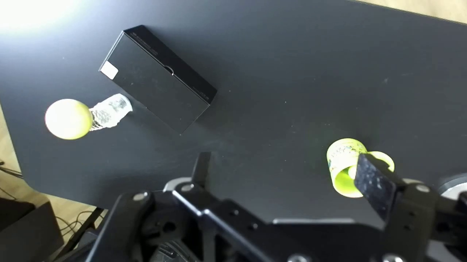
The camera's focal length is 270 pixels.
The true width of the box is twelve centimetres.
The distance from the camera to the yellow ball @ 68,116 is forty-seven centimetres.
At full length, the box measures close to twenty centimetres.
